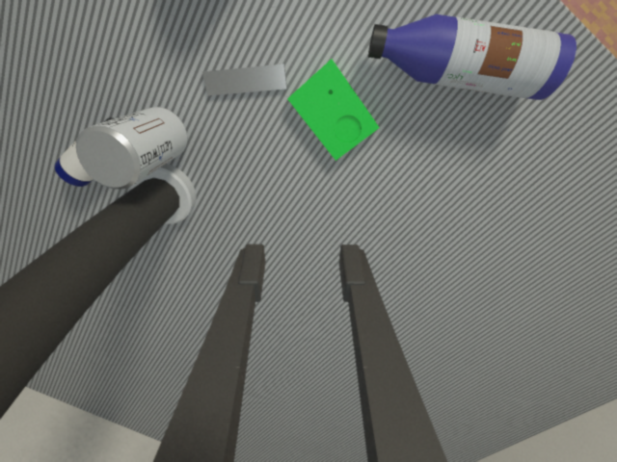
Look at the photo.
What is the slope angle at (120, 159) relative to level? 0°.
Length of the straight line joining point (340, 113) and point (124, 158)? 9.4 inches.
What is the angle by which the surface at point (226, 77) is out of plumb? 90°.
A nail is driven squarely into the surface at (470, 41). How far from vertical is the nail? 21°.
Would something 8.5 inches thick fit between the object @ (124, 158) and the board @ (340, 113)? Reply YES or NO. NO.
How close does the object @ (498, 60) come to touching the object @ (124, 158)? 9.5 inches.
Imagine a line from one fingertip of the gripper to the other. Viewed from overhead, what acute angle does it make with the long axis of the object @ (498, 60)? 7°.
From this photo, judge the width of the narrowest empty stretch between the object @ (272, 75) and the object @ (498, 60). 3.8 inches.
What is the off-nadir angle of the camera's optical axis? 30°.
